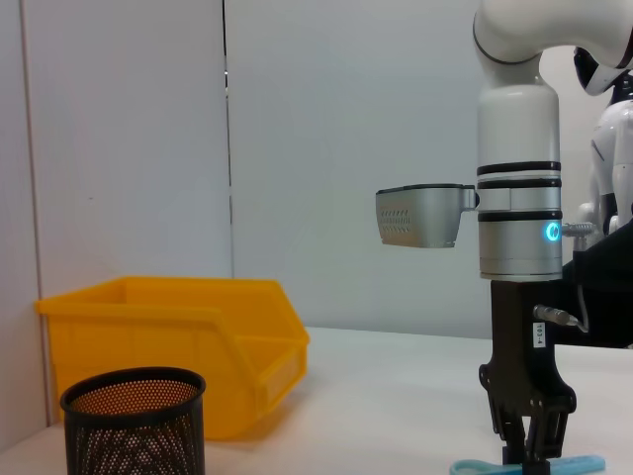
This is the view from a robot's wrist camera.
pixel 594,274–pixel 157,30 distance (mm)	958
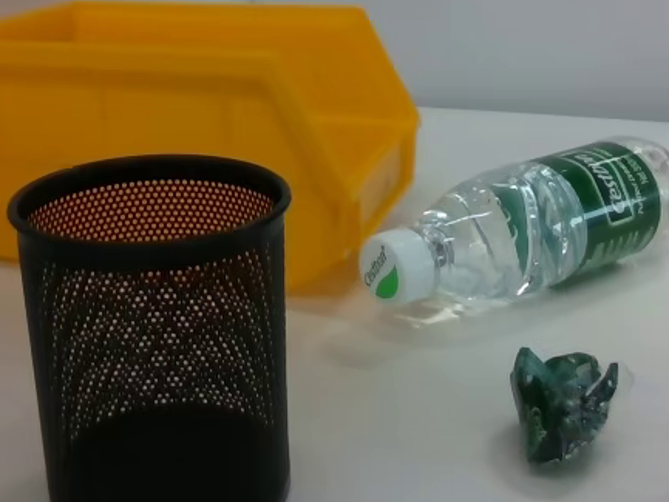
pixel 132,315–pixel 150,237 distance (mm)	70
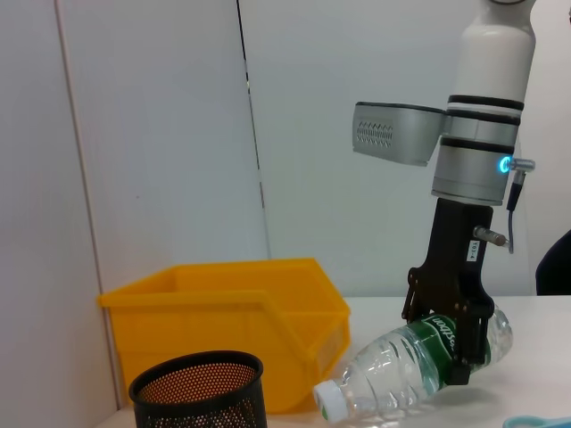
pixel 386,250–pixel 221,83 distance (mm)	364
